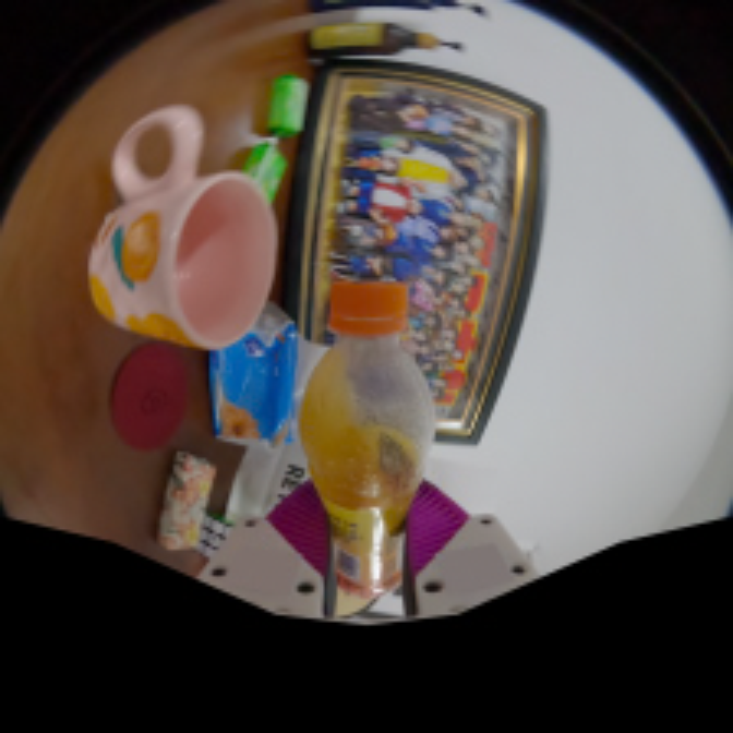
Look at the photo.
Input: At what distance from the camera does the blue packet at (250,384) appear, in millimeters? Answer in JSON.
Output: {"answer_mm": 275}
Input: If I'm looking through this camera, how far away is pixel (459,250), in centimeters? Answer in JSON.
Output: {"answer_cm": 36.0}
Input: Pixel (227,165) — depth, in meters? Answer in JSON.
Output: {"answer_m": 0.195}
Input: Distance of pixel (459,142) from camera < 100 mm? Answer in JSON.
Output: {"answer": false}
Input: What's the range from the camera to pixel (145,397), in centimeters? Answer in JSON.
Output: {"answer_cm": 17.3}
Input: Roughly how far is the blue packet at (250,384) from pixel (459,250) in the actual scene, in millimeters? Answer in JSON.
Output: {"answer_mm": 317}
